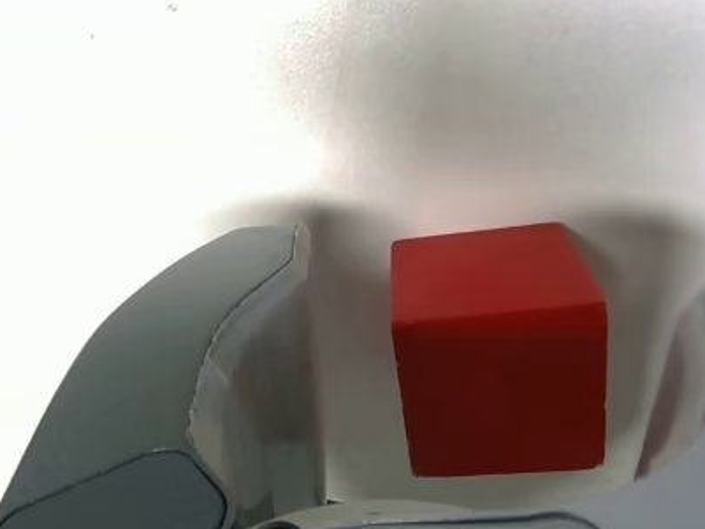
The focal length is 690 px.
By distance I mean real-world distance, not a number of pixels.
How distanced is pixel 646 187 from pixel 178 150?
108 mm

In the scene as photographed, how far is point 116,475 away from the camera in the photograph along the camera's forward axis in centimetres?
7.1

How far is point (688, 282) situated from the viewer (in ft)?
0.557

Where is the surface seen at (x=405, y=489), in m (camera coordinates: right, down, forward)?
(0.015, 0.066, 0.199)

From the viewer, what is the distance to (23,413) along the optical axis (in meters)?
0.198

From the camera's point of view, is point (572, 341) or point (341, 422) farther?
point (341, 422)

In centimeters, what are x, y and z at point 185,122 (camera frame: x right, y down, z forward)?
(-3.9, -3.3, 15.8)

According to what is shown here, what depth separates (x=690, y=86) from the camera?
15.1 centimetres

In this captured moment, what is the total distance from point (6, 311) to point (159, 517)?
0.458 ft

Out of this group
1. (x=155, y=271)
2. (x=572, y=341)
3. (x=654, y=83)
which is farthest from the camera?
(x=155, y=271)

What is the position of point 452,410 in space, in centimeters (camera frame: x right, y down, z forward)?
(1.9, 2.8, 13.2)

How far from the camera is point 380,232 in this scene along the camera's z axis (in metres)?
0.168

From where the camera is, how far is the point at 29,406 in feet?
0.645

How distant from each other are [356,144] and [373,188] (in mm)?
11

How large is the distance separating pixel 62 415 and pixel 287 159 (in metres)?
0.094

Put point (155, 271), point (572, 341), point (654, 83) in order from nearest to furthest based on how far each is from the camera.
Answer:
point (572, 341) → point (654, 83) → point (155, 271)

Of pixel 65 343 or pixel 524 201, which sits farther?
pixel 65 343

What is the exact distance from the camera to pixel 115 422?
78 millimetres

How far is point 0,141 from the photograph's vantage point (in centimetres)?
16.2

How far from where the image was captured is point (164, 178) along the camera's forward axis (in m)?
0.164

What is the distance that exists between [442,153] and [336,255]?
0.117 feet

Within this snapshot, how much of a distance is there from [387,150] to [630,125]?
0.173ft

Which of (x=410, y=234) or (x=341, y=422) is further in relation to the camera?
(x=341, y=422)
